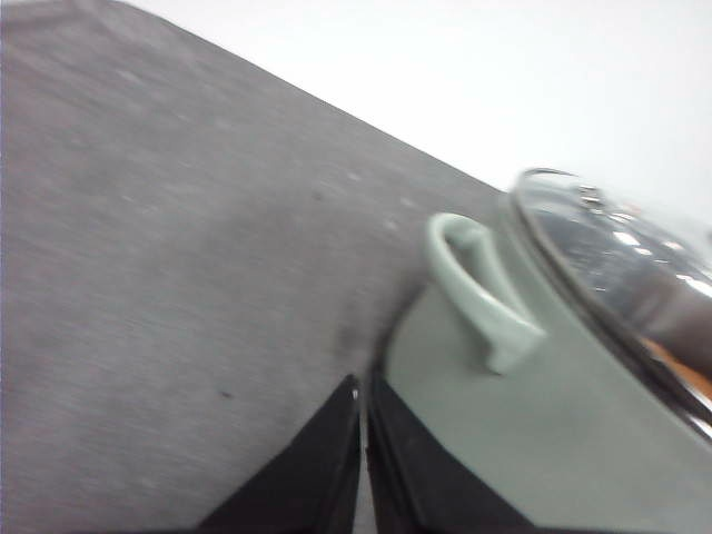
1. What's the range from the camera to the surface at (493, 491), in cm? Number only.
7.7
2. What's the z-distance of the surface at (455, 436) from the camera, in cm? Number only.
21.3
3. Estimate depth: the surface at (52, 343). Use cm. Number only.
23.4
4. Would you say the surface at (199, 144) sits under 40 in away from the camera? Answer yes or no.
Yes.
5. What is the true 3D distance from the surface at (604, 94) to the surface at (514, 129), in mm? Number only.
124
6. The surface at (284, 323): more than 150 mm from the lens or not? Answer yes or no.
Yes.
